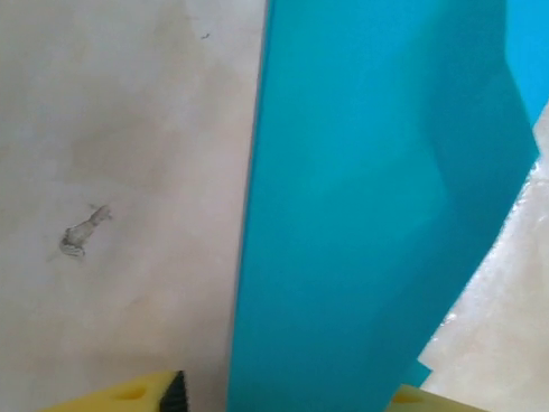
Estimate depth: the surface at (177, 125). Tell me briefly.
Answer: Approximately 9.6 cm.
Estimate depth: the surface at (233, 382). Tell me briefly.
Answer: Approximately 9.6 cm.
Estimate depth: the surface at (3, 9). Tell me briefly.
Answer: Approximately 9.5 cm.
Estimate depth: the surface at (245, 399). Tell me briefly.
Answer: Approximately 9.2 cm.
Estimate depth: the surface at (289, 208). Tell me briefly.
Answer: Approximately 9.1 cm.
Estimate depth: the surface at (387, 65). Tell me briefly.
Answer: Approximately 8.8 cm.
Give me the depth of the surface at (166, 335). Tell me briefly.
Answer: The surface at (166, 335) sits about 9.8 cm away.
